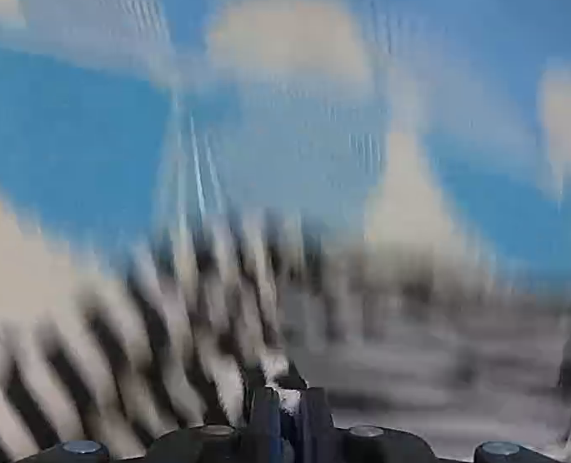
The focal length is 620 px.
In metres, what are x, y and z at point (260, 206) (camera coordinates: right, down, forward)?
(-0.013, -0.013, 0.334)

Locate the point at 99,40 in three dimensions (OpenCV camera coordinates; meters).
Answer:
(-0.118, -0.122, 0.371)

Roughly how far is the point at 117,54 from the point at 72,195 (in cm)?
12.2

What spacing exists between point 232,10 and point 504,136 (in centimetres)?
24.1

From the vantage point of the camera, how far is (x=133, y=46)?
381 millimetres

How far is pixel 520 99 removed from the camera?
21.35 inches

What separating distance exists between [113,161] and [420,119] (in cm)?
23.9

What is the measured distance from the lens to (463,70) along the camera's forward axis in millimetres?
532

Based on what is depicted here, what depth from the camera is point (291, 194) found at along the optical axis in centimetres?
35.0

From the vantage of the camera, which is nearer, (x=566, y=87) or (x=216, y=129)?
(x=216, y=129)

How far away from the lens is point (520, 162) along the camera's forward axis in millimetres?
474

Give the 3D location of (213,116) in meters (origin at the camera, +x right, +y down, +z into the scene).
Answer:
(-0.043, -0.069, 0.367)

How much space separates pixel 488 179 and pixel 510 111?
4.77 inches

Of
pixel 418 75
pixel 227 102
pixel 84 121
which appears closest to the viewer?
pixel 84 121

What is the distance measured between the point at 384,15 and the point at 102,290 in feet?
1.29

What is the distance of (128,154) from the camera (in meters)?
0.32

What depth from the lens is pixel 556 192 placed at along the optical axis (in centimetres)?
46.9

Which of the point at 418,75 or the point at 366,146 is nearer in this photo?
the point at 366,146

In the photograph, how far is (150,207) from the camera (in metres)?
0.31

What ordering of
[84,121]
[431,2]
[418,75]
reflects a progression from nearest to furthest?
[84,121]
[418,75]
[431,2]

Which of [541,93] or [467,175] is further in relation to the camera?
[541,93]

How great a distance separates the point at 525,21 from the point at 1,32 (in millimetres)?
586

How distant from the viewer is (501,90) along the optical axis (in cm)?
53.7
